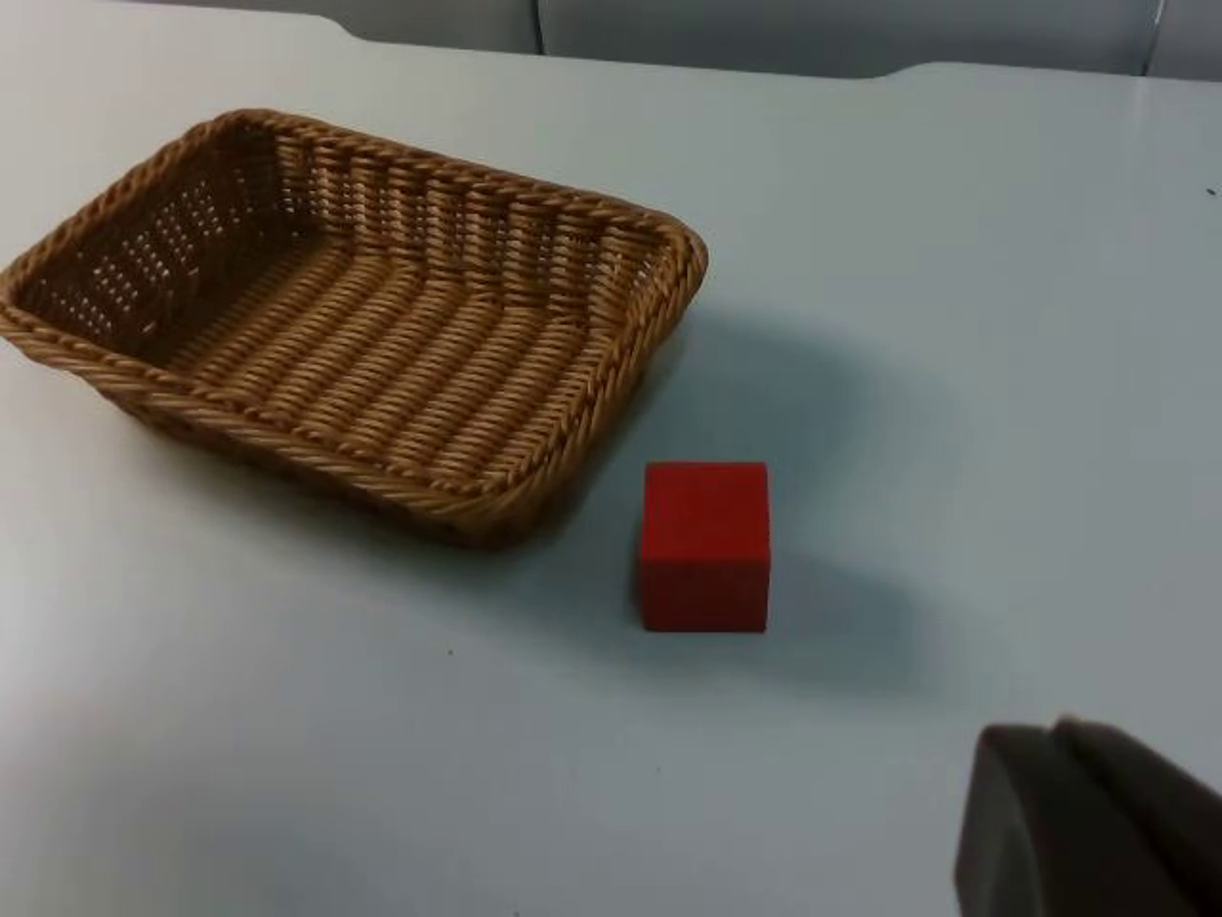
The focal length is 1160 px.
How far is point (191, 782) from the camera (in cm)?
44.6
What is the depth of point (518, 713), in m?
0.455
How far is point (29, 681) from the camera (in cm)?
48.2
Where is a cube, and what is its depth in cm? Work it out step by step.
Position in the image: (707, 545)
Edges: (704, 465), (704, 631)
Size in pixels = 631 - 465 = 166 px
Physical size ≈ 6.7 cm
Distance from the camera = focal length × physical size / size in pixels = 1160 × 6.7 / 166 = 46.8 cm
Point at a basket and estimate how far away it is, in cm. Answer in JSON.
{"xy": [409, 329], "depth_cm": 59.9}
